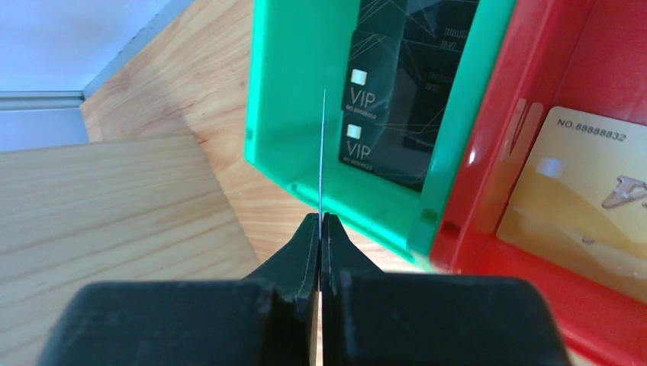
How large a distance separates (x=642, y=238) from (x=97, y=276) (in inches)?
13.60

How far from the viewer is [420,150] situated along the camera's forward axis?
0.655ft

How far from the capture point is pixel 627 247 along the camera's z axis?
143mm

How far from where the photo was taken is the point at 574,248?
0.157 metres

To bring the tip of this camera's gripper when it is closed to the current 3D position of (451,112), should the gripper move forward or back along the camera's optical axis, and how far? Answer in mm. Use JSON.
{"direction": "back", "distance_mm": 36}

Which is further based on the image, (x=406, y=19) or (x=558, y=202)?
(x=406, y=19)

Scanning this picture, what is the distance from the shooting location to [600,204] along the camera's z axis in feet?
0.480

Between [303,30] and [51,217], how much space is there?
25.2 cm

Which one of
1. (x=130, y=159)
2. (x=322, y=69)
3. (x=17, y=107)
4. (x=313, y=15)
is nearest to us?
(x=313, y=15)

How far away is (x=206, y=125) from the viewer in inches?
14.33

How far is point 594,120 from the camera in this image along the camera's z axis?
14.2 cm

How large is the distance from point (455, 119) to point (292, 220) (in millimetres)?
213

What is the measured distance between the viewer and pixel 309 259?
0.295 feet

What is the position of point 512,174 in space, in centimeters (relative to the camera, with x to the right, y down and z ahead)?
(8.9, -0.3, 15.0)

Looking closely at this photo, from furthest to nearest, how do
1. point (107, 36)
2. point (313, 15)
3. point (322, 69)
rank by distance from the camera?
1. point (107, 36)
2. point (322, 69)
3. point (313, 15)

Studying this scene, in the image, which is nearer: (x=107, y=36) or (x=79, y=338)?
(x=79, y=338)

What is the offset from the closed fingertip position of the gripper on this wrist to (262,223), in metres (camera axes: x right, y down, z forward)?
(-0.054, 0.026, 0.187)

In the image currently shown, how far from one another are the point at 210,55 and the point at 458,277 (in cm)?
35.2

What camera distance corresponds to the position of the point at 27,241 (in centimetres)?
24.7

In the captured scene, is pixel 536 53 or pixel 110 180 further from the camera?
pixel 110 180

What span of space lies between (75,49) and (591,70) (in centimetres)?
58.6

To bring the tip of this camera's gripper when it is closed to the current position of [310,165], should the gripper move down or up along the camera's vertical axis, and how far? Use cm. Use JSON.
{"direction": "up", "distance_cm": 2.9}

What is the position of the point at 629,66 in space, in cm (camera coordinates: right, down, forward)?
(12.6, -4.7, 13.2)

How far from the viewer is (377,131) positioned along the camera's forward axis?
216mm

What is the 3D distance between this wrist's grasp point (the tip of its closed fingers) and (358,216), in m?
0.053

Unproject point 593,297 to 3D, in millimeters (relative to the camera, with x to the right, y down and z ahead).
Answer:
(122, 52, 145)

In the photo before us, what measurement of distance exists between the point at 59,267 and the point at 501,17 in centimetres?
32.1
